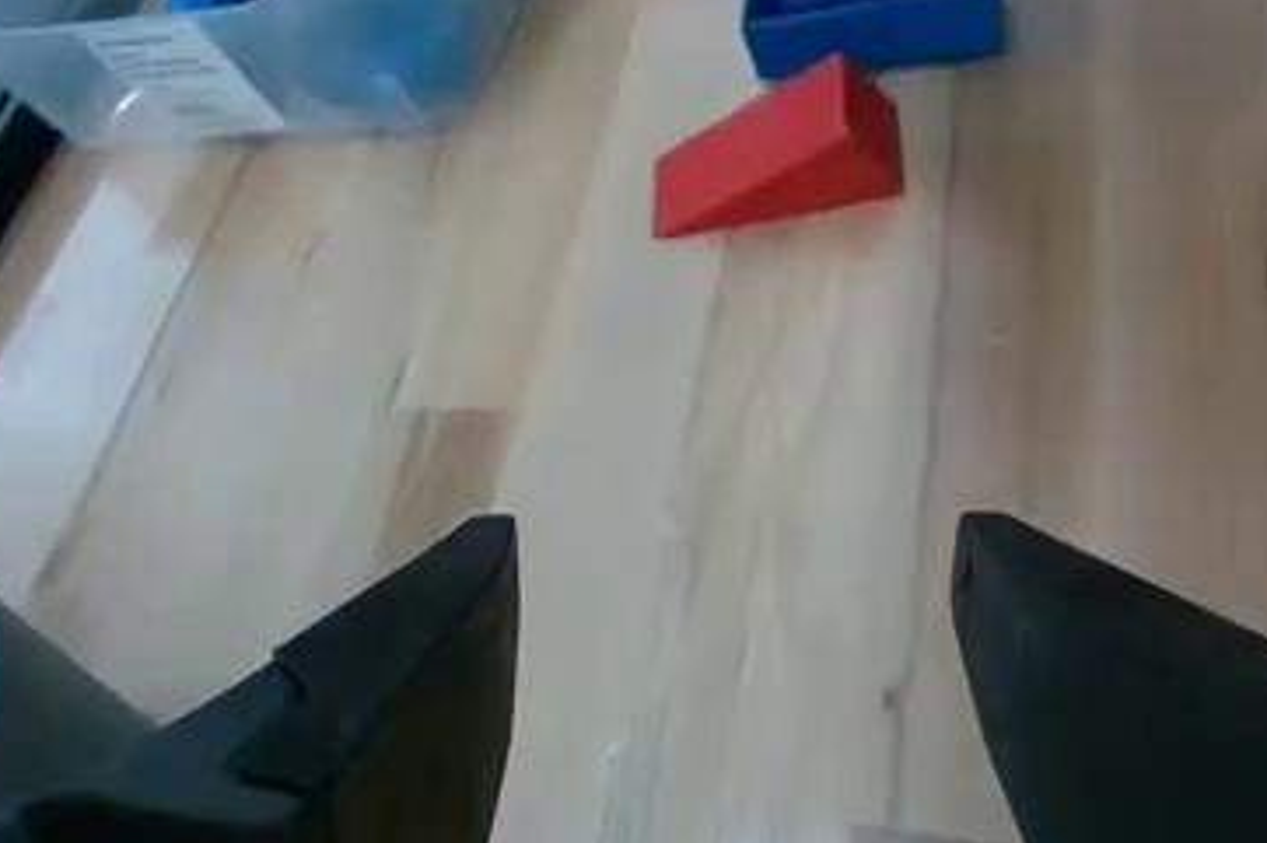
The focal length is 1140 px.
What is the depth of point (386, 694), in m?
0.069
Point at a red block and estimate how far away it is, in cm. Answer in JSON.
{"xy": [803, 155], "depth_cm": 26.8}
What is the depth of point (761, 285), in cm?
27.6
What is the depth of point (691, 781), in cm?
21.7
